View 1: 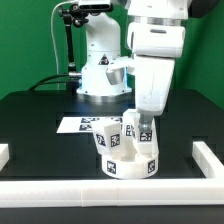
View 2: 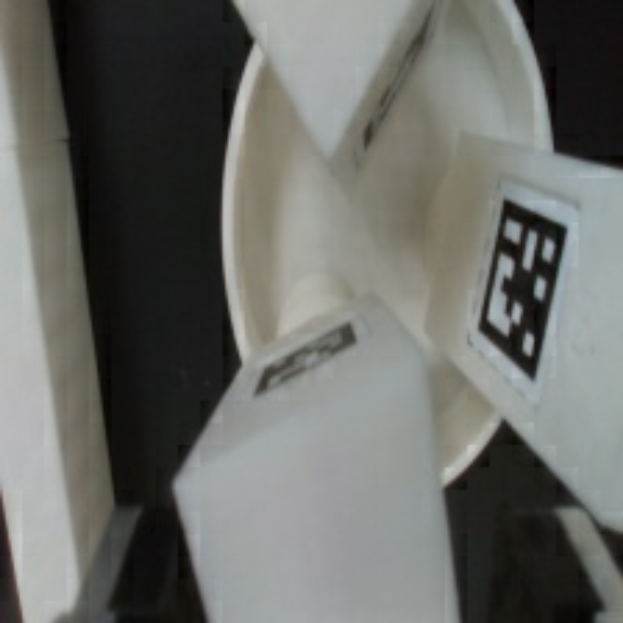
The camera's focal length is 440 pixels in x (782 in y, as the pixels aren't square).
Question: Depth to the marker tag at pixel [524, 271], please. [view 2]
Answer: About 10.2 cm.

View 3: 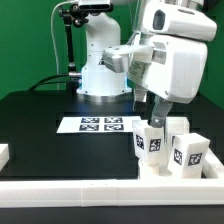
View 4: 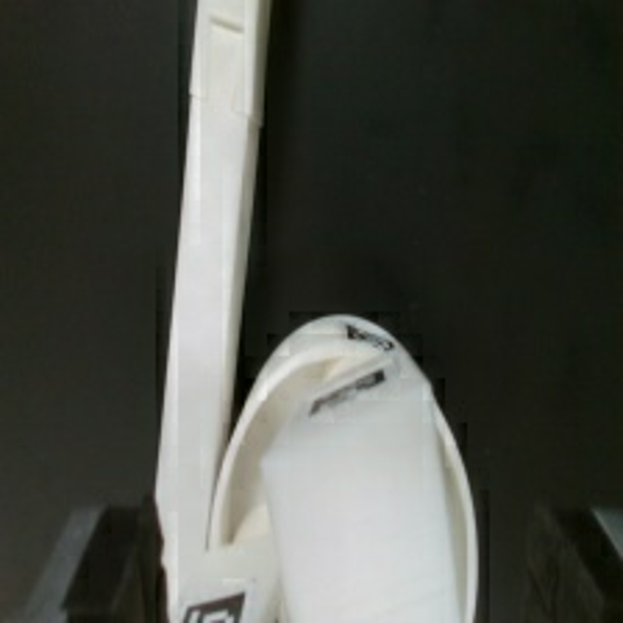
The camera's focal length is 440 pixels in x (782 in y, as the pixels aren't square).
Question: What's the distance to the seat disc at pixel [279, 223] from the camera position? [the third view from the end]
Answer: About 15.3 cm.

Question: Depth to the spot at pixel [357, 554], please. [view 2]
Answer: About 6.1 cm.

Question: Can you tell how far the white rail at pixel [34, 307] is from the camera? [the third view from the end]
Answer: About 13.0 cm.

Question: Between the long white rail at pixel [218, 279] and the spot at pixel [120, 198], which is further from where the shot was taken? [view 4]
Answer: The spot at pixel [120, 198].

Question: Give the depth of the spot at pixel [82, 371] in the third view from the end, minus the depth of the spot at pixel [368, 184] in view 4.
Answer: -3.3 cm.

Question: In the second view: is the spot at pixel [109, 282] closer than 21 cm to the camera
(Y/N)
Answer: Y.

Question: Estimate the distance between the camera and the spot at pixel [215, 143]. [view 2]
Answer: About 15.6 cm.

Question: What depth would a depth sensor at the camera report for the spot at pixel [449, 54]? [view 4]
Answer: About 18.0 cm.

